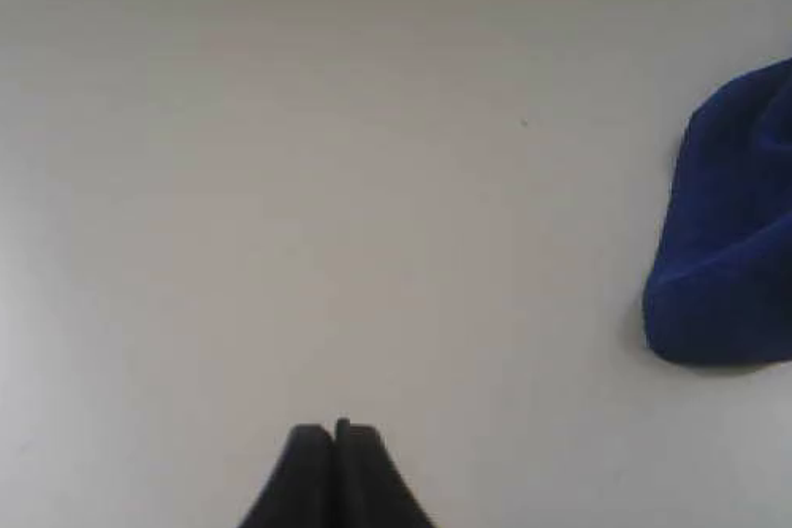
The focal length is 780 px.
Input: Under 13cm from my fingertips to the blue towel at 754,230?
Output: no
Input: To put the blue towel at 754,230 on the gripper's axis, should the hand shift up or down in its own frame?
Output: down
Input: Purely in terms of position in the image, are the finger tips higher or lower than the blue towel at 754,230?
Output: lower
